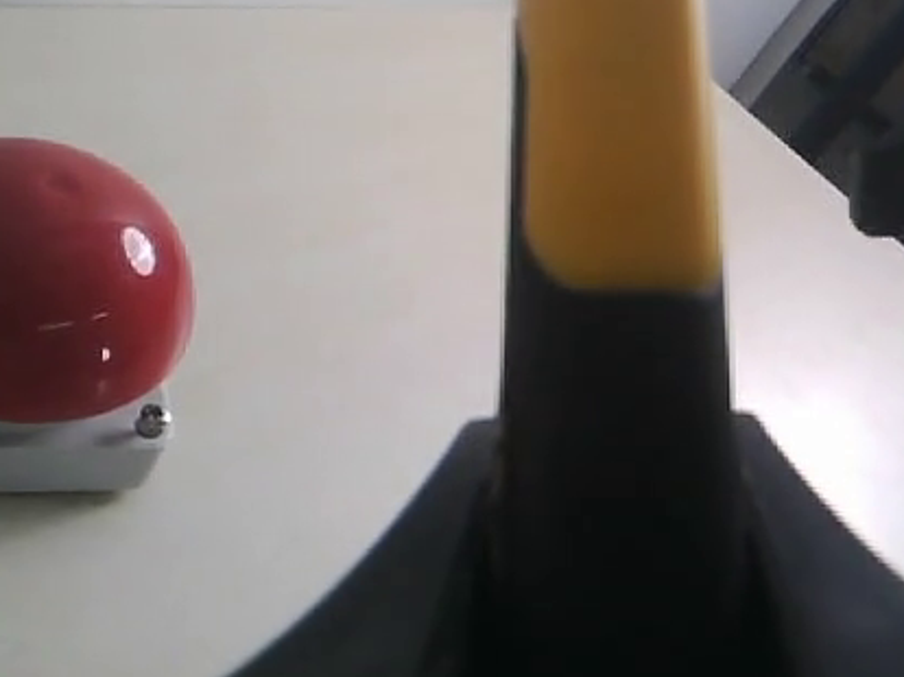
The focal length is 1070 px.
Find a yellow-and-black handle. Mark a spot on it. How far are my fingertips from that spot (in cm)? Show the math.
Where the fingertips would meet: at (611, 491), depth ~ 12.0 cm
Yellow-and-black handle: at (616, 505), depth ~ 7.9 cm
Forward = object depth - fingertip depth = 7.9 - 12.0 = -4.1 cm
Right of the fingertips ~ 0.0 cm
Down from the fingertips ~ -1.0 cm
Straight-line distance = sqrt(forward**2 + right**2 + down**2) = sqrt((-4.1)**2 + 0.0**2 + (-1.0)**2) = 4.2 cm
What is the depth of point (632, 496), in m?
0.08
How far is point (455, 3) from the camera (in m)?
0.75
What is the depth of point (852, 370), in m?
0.66
